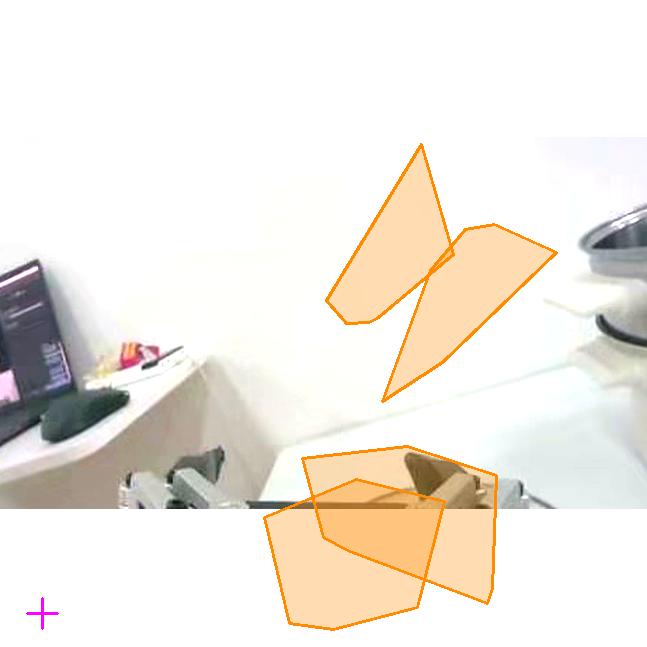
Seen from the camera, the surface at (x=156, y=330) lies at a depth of 801 millimeters.
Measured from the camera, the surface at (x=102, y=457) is 866 millimeters away.
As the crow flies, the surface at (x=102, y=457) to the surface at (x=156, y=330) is 290 millimeters.
